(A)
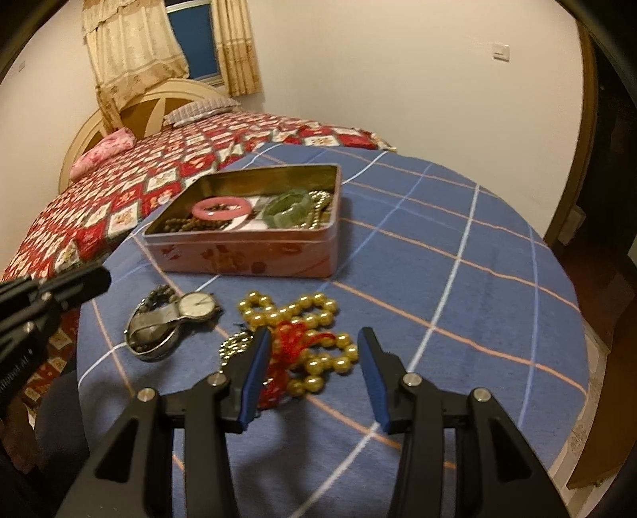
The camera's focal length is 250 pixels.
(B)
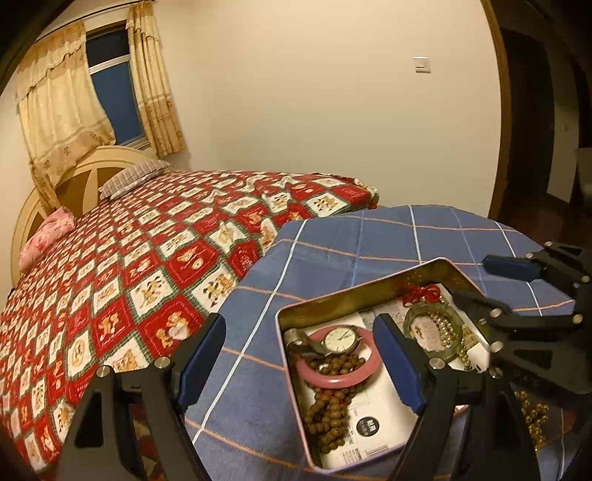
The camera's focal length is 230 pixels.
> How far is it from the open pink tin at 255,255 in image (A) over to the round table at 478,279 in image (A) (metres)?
0.205
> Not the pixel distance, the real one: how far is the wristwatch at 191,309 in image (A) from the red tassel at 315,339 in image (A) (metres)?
0.101
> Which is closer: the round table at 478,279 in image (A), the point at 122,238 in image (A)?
round table at 478,279 in image (A)
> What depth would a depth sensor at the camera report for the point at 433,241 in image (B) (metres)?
0.318
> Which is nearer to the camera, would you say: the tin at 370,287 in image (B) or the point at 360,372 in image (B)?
point at 360,372 in image (B)
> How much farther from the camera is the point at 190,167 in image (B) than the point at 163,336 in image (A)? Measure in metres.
1.877
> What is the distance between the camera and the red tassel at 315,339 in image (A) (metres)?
0.156
